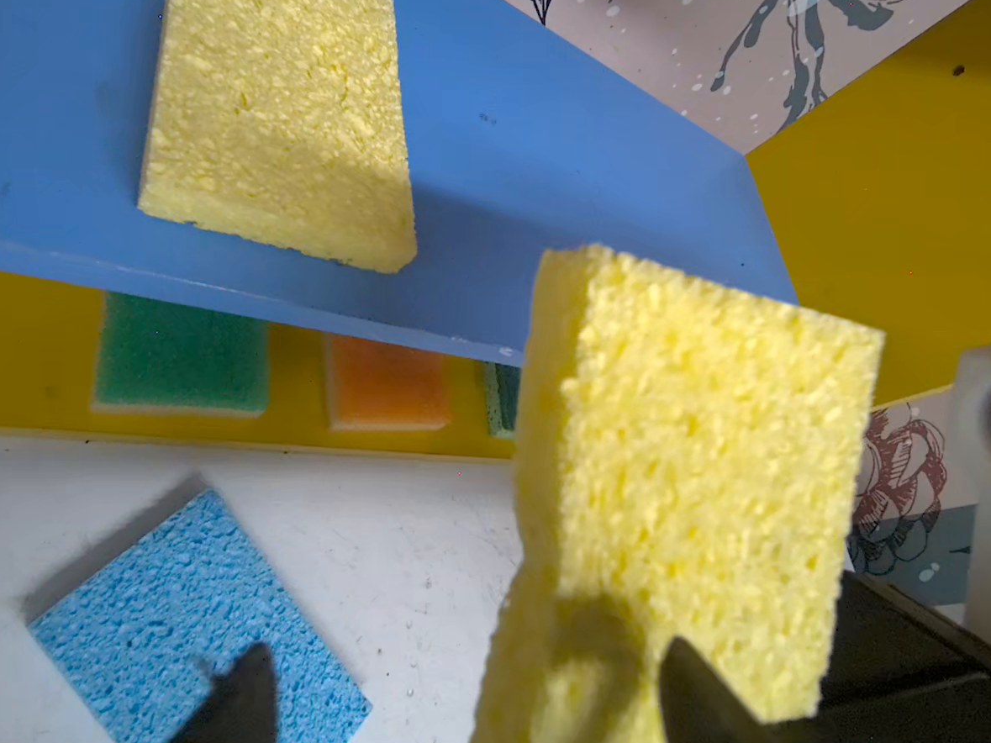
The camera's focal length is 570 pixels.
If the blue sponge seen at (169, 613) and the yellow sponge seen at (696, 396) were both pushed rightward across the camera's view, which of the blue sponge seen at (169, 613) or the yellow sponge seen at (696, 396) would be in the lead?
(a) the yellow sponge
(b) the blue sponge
(a)
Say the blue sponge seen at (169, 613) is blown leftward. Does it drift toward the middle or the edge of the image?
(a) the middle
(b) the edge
(b)
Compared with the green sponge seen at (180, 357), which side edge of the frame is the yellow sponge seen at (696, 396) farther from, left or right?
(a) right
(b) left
(b)
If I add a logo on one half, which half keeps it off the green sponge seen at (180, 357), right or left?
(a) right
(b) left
(a)
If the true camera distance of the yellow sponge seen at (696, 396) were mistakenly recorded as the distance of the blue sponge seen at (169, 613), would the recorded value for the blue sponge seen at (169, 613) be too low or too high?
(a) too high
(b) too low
(b)
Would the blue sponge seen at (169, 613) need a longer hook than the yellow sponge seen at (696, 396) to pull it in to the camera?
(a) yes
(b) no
(a)
